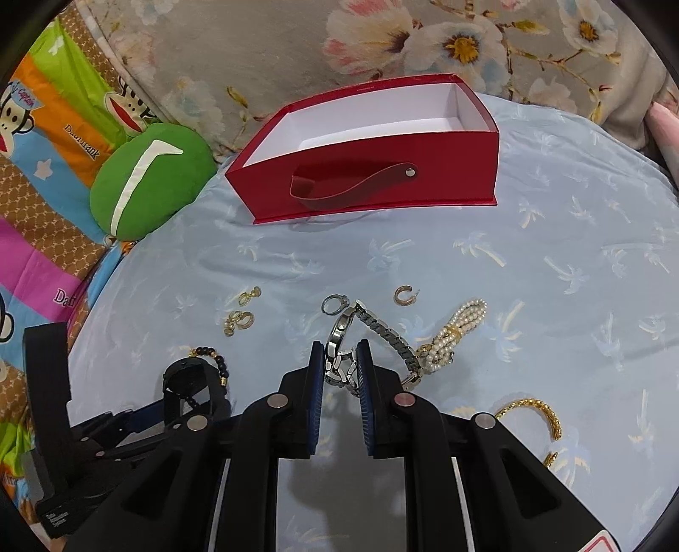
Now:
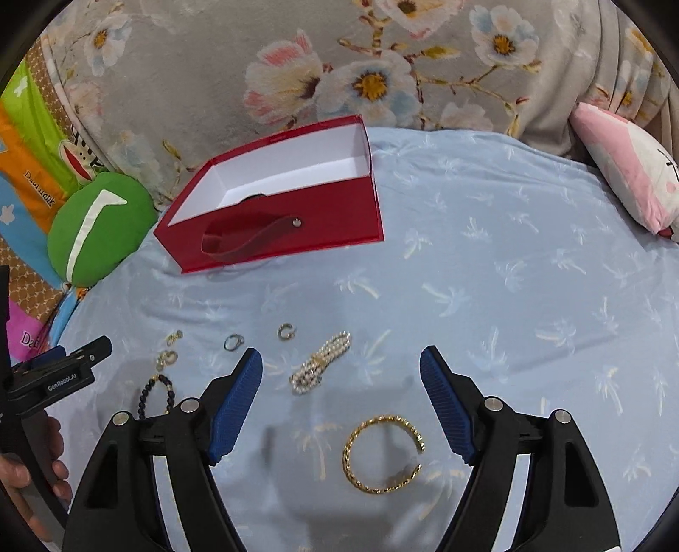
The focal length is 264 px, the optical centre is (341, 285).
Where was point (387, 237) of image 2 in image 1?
[499, 202]
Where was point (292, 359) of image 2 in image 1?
[415, 328]
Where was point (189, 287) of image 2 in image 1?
[266, 238]
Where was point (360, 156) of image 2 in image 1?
[454, 116]
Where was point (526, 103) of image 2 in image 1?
[608, 92]
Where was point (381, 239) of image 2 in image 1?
[494, 203]
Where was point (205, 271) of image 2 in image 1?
[286, 221]
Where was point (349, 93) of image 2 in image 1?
[440, 53]
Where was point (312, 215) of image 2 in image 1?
[428, 166]
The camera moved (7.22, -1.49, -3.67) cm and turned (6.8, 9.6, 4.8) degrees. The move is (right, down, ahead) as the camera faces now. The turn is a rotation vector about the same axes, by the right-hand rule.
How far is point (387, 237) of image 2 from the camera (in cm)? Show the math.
Same point in image 1: (499, 202)
Lens distortion: too large to triangulate
Estimated depth ≈ 32.9 cm
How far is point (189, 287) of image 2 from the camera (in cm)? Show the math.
Same point in image 1: (266, 238)
Lens distortion: too large to triangulate
Estimated depth ≈ 34.5 cm
